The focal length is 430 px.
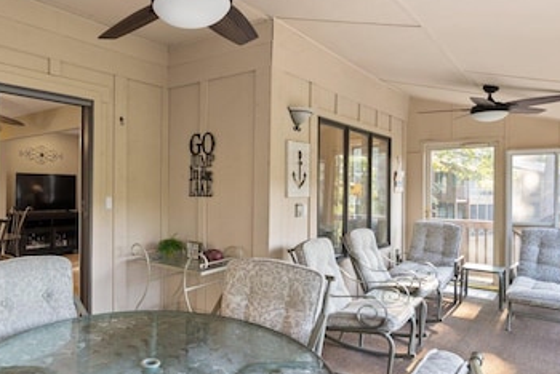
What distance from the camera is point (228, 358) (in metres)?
1.74

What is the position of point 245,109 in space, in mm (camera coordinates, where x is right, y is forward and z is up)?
(-347, 3907, 708)

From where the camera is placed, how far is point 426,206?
7058 millimetres

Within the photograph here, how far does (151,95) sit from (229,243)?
1.74 meters

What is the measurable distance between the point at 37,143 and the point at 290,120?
21.6ft

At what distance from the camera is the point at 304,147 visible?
166 inches

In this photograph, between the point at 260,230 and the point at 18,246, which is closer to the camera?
the point at 260,230

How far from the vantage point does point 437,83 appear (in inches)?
209

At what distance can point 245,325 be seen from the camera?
2.15 m

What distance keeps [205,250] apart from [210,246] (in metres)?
0.09

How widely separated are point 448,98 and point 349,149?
6.02 ft

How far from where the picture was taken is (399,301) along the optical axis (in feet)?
13.4

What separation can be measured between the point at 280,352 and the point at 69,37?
10.2 feet

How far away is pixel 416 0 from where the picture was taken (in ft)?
9.39

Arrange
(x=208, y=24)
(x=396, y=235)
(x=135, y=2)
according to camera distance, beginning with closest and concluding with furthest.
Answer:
(x=208, y=24) → (x=135, y=2) → (x=396, y=235)

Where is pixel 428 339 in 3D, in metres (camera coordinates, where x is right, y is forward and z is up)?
(1.36, 4.48, -1.48)

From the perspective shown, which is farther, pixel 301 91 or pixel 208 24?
pixel 301 91

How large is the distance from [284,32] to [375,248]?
8.77 ft

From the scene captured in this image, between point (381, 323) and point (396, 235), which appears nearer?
point (381, 323)

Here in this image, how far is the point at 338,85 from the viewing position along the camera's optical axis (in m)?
4.89

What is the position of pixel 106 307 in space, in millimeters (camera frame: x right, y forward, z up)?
(-1646, 3763, -1141)

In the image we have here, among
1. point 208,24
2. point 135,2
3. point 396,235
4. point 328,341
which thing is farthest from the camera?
point 396,235

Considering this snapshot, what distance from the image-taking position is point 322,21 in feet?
11.9
